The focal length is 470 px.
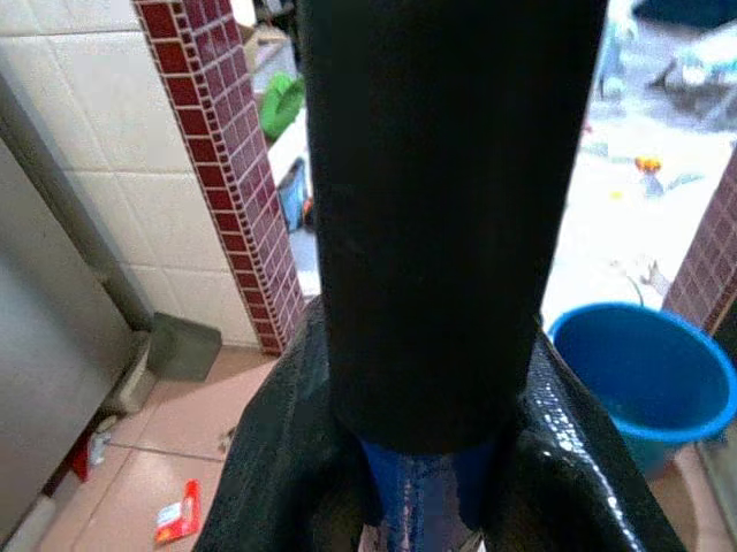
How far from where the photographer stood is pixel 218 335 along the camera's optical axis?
1.14m

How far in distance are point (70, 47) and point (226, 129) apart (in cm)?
25.6

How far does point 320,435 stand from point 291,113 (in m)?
1.26

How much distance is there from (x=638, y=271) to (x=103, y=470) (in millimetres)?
1326

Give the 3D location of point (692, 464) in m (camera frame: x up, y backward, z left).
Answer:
(-0.352, -0.851, -0.587)

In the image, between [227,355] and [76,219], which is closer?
[76,219]

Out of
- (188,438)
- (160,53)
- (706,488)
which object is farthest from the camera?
(188,438)

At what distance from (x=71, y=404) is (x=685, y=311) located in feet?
4.02

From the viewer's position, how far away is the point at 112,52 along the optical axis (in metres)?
0.72

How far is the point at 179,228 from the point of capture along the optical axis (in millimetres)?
937

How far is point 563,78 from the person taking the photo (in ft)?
0.17

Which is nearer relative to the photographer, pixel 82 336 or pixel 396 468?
pixel 396 468

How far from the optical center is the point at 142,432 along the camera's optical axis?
100.9 centimetres

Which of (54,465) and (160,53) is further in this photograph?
(54,465)

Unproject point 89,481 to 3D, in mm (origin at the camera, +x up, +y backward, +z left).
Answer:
(-427, -945, 564)

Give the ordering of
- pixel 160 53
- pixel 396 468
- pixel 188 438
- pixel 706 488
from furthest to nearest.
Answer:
pixel 188 438 > pixel 706 488 > pixel 160 53 > pixel 396 468

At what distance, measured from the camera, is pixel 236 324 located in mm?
1100

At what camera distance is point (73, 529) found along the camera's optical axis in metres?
0.88

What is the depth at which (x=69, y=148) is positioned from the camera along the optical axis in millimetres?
870

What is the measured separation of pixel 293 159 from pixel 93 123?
1.548 ft

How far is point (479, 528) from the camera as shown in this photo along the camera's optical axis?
0.07m

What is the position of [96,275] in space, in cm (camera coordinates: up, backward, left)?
(-1.1, -95.5, 55.7)

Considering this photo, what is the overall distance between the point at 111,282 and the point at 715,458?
4.064ft
